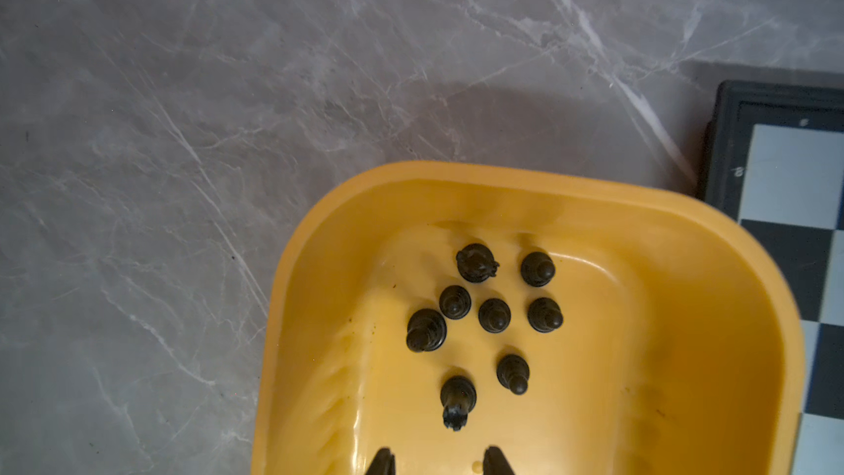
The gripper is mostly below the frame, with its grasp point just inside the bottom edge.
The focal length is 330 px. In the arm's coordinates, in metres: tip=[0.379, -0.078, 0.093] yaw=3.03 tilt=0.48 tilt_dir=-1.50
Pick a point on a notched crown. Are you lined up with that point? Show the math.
Notched crown: pixel (458, 400)
Spot straight below the gripper: (449, 394)
Offset right in the image ≈ 0.005 m
Offset up in the image ≈ -0.001 m
Image right, in the arm's axes = (cos(yaw), sin(yaw)) = (cos(3.03), sin(3.03)) = (-0.994, 0.111)
Image up, in the arm's axes = (-sin(yaw), cos(yaw)) = (-0.111, -0.994)
Move = offset right * image right + offset up * image up = 0.005 * (-0.994, 0.111) + (-0.001) * (-0.111, -0.994) = (-0.005, 0.002) m
New position = tip + move = (0.379, -0.078) + (-0.005, 0.002) = (0.374, -0.076) m
Distance to move = sqrt((-0.005)^2 + 0.002^2) = 0.005 m
Lined up (within 0.02 m)? 0.005 < 0.02, so yes
